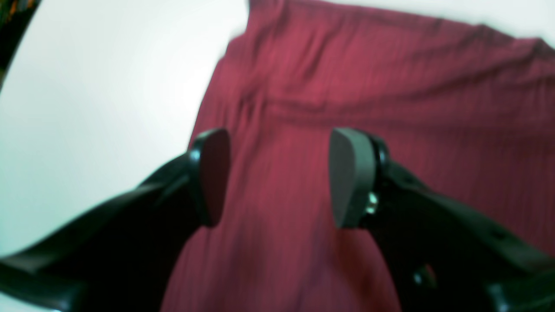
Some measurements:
Q1. Which one's nearer, the spot at pixel [101, 118] or the spot at pixel [394, 195]?
A1. the spot at pixel [394, 195]

Q2. quick q: the spot at pixel [449, 242] under 3 centimetres from the cam?
A2. no

Q3. I want to know how far the spot at pixel [485, 32] is from the camera. (Unit: cm)
A3. 20.6 centimetres

Q4. Which object, the spot at pixel [541, 40] or the spot at pixel [46, 160], has more distance to the camera?
A4. the spot at pixel [46, 160]

